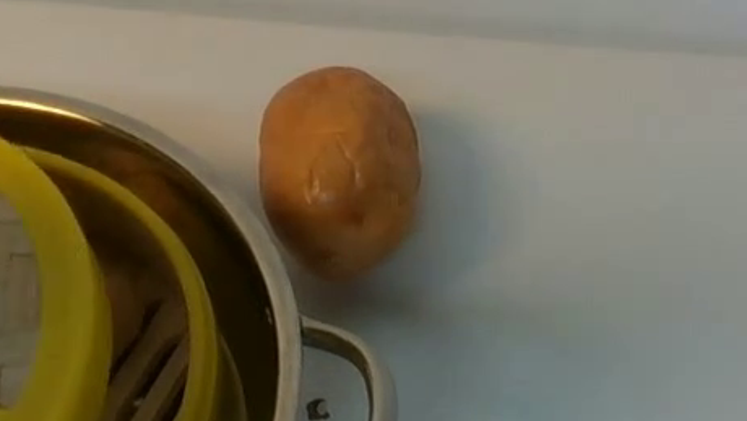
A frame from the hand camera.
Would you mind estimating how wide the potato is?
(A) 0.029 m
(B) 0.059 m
B
